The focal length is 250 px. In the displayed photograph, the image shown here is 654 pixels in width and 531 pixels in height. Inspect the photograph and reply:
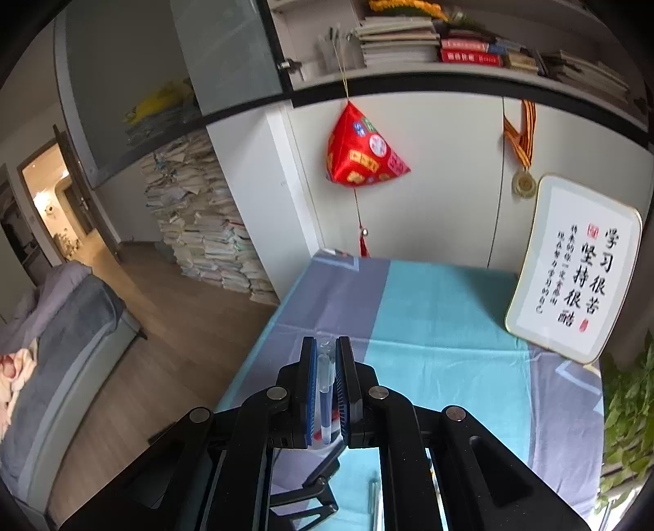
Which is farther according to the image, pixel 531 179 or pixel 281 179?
pixel 281 179

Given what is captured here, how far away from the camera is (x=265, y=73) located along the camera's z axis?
0.46 meters

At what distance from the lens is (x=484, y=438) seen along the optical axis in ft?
0.17

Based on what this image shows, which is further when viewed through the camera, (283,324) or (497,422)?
(283,324)

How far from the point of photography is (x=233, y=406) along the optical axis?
12.72 inches

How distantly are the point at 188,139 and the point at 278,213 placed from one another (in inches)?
20.56

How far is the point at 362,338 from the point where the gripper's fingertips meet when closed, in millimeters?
256

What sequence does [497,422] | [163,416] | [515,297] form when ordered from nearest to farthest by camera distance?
1. [497,422]
2. [515,297]
3. [163,416]

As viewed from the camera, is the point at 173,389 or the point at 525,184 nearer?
the point at 525,184

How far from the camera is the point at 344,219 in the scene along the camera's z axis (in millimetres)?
724

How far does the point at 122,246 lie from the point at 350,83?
142.02 inches

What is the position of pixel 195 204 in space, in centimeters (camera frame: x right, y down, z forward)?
(-60.0, -34.9, 102.3)

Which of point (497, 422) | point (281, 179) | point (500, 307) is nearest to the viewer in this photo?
point (497, 422)

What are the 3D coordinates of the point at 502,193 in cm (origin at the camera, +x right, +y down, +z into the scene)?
(42.1, -20.4, 46.4)

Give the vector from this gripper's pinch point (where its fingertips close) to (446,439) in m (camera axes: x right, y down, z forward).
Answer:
(0.036, 0.012, -0.071)

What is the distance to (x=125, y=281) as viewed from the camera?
6.055 feet

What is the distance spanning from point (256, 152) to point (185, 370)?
992 millimetres

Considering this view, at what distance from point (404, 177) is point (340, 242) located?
1.007 ft

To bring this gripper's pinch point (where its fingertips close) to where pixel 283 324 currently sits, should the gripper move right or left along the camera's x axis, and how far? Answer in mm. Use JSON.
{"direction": "left", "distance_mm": 74}

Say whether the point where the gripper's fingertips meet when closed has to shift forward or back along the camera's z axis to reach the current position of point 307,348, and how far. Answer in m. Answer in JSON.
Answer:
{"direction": "back", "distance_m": 0.021}

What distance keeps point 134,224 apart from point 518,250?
323.6 centimetres

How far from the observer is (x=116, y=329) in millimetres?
1009

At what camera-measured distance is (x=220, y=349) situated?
1.07 meters

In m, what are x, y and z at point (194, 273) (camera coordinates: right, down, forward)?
(-0.863, -0.035, 1.503)

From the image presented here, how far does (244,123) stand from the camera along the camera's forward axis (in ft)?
1.79

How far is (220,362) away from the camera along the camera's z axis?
1013 mm

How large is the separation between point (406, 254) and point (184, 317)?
1.24 m
